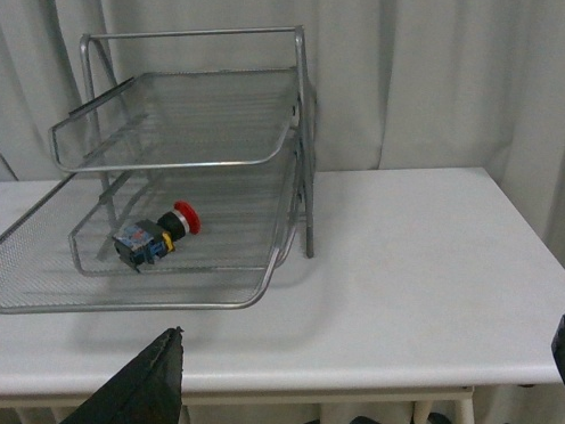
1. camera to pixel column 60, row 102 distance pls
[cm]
74.9 cm
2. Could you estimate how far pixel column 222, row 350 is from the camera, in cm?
45.9 cm
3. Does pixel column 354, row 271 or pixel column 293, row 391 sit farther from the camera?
Pixel column 354, row 271
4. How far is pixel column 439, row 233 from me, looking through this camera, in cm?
61.3 cm
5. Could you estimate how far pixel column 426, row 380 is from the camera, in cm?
41.0 cm
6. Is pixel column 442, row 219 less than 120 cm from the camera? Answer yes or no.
Yes
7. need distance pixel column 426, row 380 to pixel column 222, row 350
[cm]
20.2 cm
